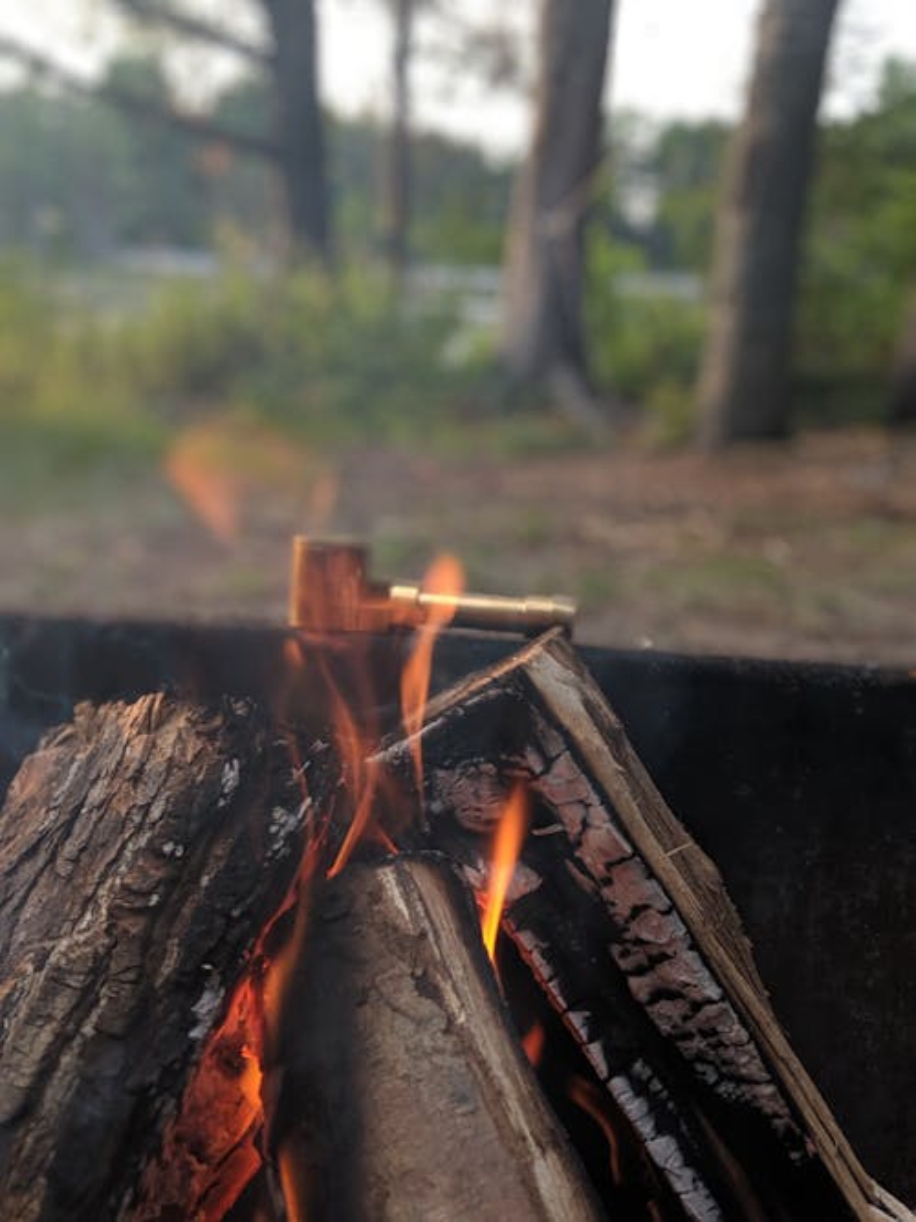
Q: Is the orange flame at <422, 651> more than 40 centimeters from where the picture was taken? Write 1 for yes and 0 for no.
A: 1
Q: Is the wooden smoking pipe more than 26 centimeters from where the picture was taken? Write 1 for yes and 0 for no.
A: 1
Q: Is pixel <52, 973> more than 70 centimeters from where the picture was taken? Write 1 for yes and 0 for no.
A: 0
